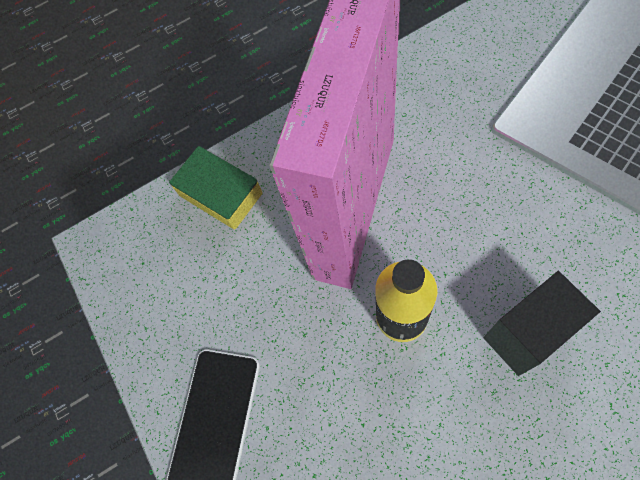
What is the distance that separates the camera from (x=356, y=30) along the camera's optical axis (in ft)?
1.478

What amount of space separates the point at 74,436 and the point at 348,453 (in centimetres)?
92.8

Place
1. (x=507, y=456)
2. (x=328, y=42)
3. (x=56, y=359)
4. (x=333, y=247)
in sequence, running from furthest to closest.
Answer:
(x=56, y=359), (x=507, y=456), (x=333, y=247), (x=328, y=42)

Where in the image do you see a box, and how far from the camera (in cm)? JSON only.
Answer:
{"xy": [340, 135], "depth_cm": 41.5}

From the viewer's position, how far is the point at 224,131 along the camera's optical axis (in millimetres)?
1541

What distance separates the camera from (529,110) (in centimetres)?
72.9

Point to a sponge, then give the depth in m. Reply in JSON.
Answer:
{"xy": [216, 187], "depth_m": 0.703}

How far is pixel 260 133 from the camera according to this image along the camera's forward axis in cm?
77.4

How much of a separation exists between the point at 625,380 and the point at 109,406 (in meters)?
1.111

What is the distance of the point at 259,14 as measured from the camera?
5.535 ft

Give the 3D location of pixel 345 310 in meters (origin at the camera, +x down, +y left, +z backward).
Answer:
(0.087, -0.031, -0.667)

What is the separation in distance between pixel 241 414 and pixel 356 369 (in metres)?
0.143

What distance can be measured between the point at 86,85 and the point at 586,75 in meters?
1.434

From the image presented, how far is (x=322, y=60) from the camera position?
0.443m

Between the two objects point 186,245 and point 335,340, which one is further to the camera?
point 186,245

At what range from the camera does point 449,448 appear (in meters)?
0.598

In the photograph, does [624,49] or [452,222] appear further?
[624,49]

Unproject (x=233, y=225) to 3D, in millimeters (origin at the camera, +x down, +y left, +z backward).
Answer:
(-19, 113, -709)

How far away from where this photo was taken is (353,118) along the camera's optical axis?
42.9cm
